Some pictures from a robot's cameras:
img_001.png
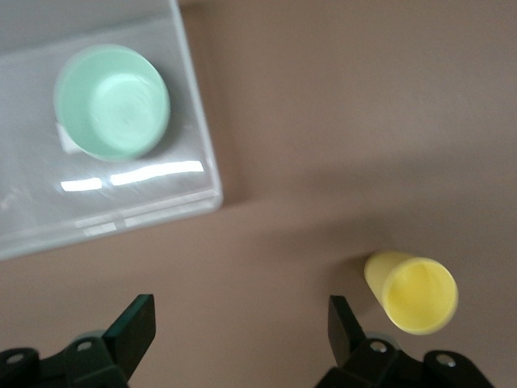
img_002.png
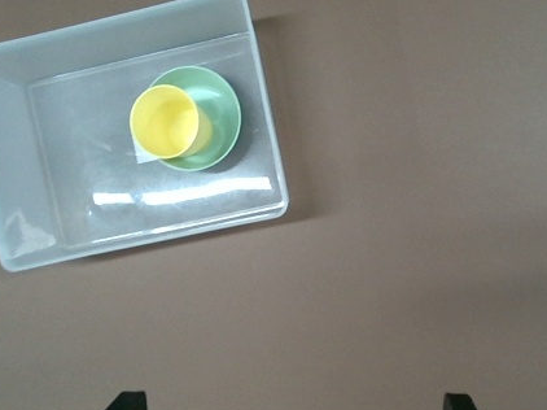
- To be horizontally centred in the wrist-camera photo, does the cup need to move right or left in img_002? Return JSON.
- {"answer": "right"}
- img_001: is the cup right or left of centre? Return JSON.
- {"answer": "right"}
